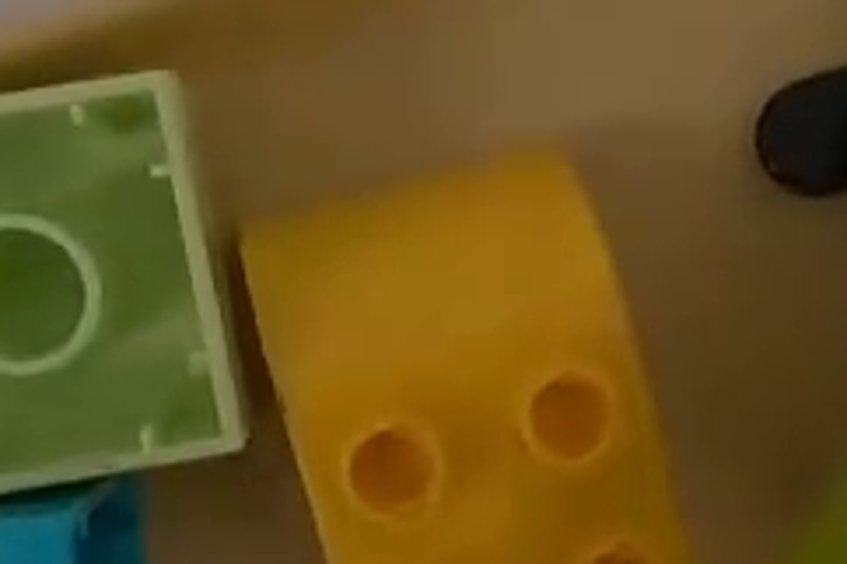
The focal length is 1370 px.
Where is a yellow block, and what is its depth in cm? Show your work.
Pixel: (498, 481)
Opposite edges: (317, 530), (663, 428)
Apparent size = sqrt((663 - 317)**2 + (530 - 428)**2) = 361 px
Physical size ~ 3.3 cm
Distance from the camera = focal length * physical size / apparent size = 1370 * 3.3 / 361 = 12.5 cm
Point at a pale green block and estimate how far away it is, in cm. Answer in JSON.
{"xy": [15, 289], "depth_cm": 11.9}
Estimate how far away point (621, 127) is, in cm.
14.1
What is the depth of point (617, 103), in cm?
14.0
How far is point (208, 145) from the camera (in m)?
0.14
